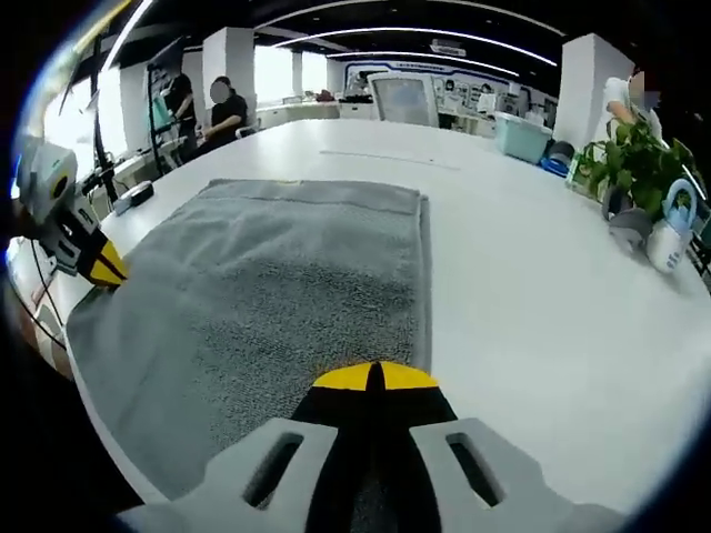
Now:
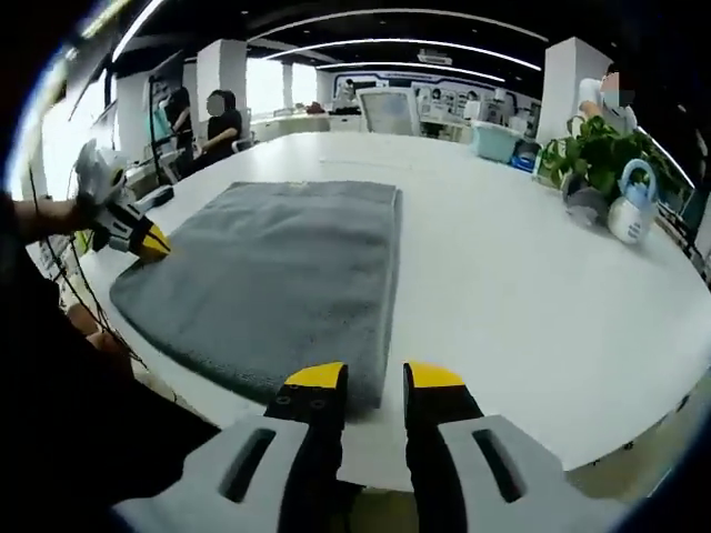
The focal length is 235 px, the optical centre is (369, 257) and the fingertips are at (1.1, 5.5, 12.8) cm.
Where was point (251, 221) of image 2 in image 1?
[220, 240]
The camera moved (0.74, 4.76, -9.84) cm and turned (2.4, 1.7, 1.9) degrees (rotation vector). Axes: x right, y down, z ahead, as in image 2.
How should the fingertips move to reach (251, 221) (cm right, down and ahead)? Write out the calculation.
Same point in image 1: (220, 240)
Lens distortion: too large to triangulate
Estimated depth ≈ 28.9 cm
Right of the camera ≈ -16.1 cm
Down from the camera ≈ -5.0 cm
From the fingertips = (right, down, depth) - fingertips = (-16.1, -5.0, 28.9) - (1.1, 5.5, 12.8) = (-17.2, -10.5, 16.1) cm
Would the fingertips close on that exact spot? no
